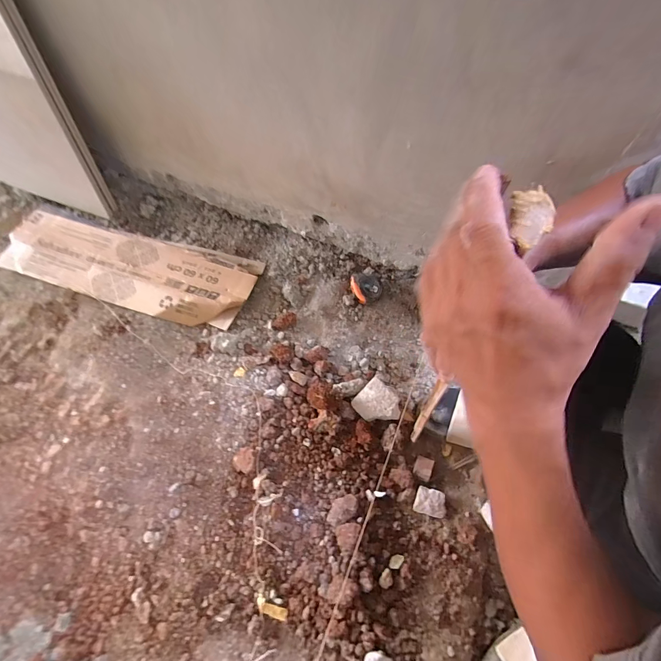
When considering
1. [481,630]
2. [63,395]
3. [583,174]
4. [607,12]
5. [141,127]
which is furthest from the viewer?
[141,127]

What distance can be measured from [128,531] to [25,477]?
21.0 cm

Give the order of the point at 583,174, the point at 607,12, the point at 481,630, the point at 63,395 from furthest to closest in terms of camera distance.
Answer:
1. the point at 63,395
2. the point at 481,630
3. the point at 583,174
4. the point at 607,12

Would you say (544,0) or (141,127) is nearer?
(544,0)

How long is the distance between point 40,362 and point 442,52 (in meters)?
0.871

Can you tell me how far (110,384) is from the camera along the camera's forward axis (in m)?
0.643

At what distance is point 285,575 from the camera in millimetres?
515

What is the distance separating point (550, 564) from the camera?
198 mm

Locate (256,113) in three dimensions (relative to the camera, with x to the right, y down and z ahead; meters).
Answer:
(-0.127, -0.372, 0.560)

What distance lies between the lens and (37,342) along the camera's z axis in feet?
2.235

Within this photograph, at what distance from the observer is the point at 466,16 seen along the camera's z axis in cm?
35.4

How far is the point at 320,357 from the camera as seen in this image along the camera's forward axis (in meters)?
0.672

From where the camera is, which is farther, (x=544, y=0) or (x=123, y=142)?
(x=123, y=142)

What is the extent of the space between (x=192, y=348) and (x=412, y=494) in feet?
1.726

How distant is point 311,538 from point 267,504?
9.1 centimetres

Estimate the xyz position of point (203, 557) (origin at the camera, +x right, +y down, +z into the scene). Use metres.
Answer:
(-0.202, 0.362, 0.521)

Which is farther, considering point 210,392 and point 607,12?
point 210,392

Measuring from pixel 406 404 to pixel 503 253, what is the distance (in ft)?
1.769

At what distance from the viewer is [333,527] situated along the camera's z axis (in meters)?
0.554

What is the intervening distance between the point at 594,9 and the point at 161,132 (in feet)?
2.400

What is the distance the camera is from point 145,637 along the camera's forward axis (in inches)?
18.90

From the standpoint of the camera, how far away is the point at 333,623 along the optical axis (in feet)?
1.576

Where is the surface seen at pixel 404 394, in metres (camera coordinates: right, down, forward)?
(0.152, 0.131, 0.671)
